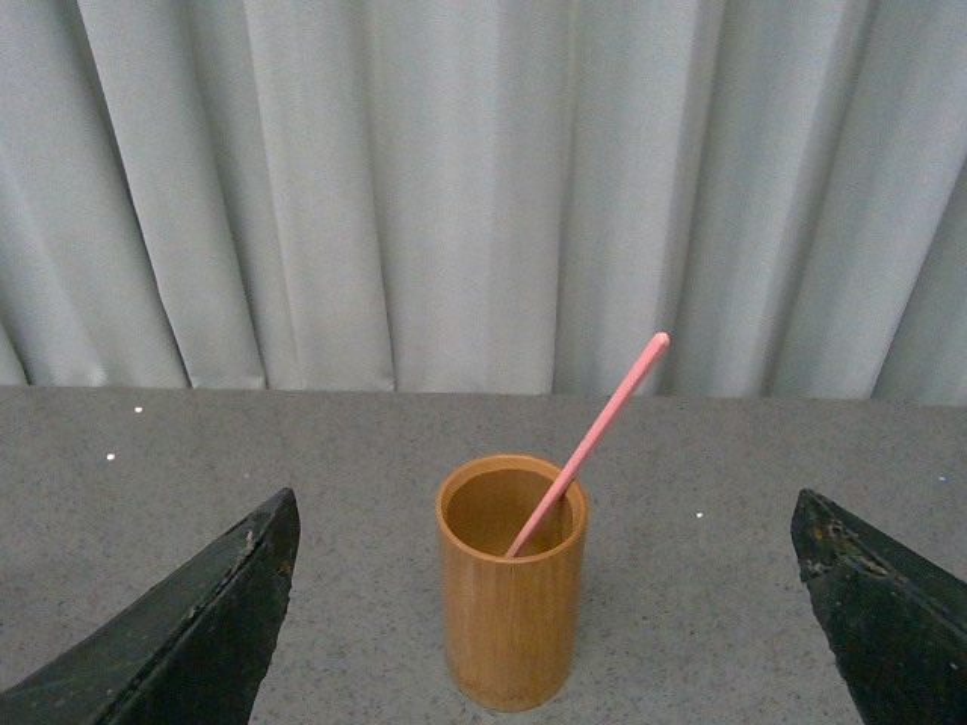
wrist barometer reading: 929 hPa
Question: Robot, how far forward along the approach axis is the holder at pixel [511, 604] from your fingertips in mm?
Answer: 127 mm

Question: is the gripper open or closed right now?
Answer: the gripper is open.

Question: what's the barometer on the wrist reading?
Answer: 929 hPa

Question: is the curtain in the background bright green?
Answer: no, the curtain is a light grey.

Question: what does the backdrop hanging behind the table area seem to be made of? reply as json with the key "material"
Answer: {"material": "fabric"}

